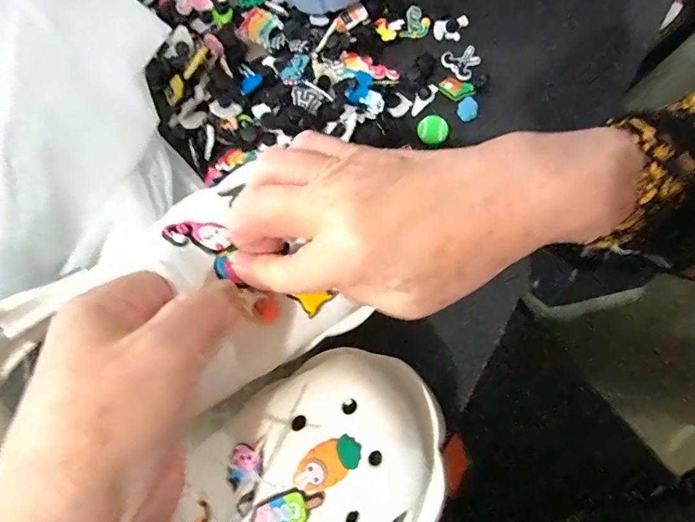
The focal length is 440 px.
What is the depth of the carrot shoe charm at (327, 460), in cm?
19.7
